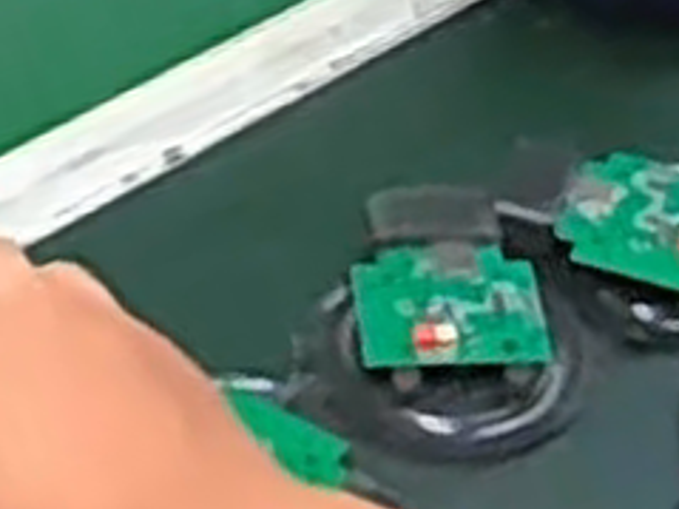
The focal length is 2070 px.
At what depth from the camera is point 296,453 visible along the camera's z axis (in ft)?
2.027

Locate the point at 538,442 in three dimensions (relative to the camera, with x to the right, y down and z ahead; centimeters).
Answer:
(6.2, 5.8, 64.5)

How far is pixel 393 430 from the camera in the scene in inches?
25.40

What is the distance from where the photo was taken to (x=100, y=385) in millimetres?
490

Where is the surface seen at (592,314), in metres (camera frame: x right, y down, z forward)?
(0.084, 0.020, 0.688)

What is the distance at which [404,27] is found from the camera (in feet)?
2.596

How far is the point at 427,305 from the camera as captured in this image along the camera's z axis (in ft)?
2.182

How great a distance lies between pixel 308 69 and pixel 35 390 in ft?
1.029

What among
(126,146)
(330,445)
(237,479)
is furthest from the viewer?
(126,146)

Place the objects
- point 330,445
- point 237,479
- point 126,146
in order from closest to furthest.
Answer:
1. point 237,479
2. point 330,445
3. point 126,146

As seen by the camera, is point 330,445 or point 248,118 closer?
point 330,445

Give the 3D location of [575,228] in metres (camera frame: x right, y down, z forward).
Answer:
(0.080, -0.009, 0.700)

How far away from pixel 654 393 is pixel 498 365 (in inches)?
2.01

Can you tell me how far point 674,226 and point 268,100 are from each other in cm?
16.1

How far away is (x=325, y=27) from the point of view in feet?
2.650

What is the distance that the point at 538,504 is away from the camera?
63.0 centimetres

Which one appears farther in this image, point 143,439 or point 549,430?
point 549,430

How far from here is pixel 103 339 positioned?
0.500m

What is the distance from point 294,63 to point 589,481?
0.727ft

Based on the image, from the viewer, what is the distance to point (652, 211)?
705 mm

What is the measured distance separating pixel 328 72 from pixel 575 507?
220 millimetres

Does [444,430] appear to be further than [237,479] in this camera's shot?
Yes
